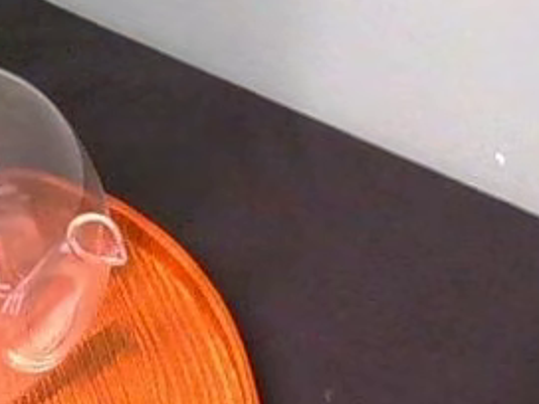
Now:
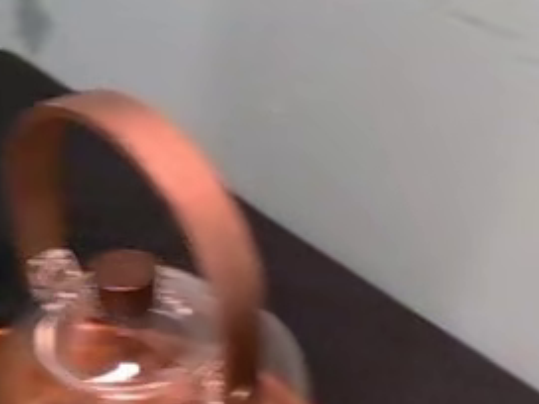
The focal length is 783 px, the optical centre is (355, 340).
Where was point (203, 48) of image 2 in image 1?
out of view
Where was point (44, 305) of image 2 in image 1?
out of view
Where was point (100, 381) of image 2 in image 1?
out of view
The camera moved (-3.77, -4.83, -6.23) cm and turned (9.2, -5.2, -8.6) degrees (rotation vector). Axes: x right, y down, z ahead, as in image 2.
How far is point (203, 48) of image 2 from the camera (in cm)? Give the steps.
Match in image 1: out of view, so can't triangulate
Estimated depth: about 55.4 cm
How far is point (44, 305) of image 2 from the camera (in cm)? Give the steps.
Match in image 1: out of view, so can't triangulate
Estimated depth: about 32.3 cm
